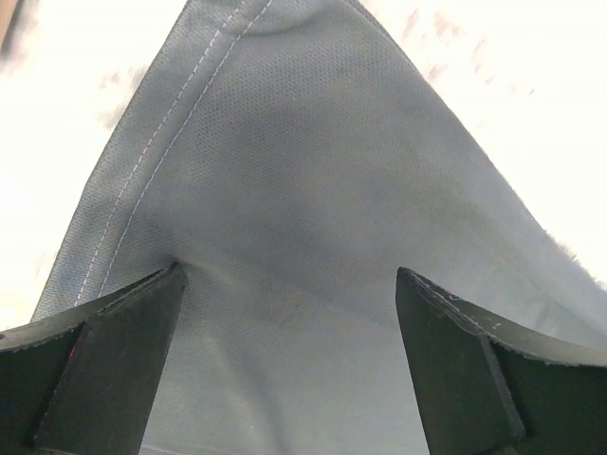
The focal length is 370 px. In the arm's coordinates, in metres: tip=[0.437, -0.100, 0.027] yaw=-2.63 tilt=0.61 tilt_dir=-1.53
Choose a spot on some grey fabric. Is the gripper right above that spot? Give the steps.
Grey fabric: at (304, 168)
Where the gripper would land: (279, 260)
Offset right in the image ≈ 0.011 m
Offset up in the image ≈ 0.040 m
Image right, in the arm's axes = (cos(yaw), sin(yaw)) = (cos(-2.63), sin(-2.63)) = (-0.872, -0.490)
Image up, in the arm's axes = (-sin(yaw), cos(yaw)) = (0.490, -0.872)
Move = offset right · image right + offset up · image up = 0.011 · (-0.872, -0.490) + 0.040 · (0.490, -0.872) = (0.010, -0.040) m
New position = tip + move = (0.437, -0.100) + (0.010, -0.040) = (0.447, -0.140) m
Distance to move = √(0.010² + (-0.040)²) = 0.041 m
Lined up (within 0.02 m)? 0.041 ≥ 0.02, so no
